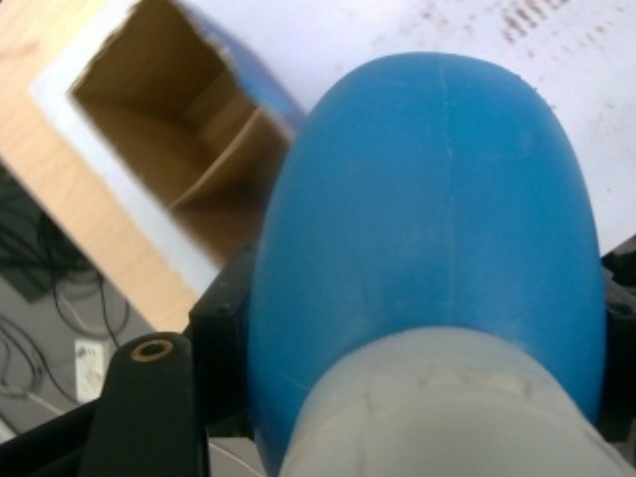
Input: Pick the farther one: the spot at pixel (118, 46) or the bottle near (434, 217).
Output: spot at pixel (118, 46)
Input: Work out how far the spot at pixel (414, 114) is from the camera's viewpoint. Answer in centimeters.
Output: 7.7
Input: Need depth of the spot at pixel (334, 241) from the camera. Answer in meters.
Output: 0.069
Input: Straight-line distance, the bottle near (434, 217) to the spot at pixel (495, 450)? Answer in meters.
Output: 0.036
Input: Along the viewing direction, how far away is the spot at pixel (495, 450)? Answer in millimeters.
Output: 41
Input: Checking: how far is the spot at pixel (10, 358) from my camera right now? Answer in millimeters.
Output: 1448
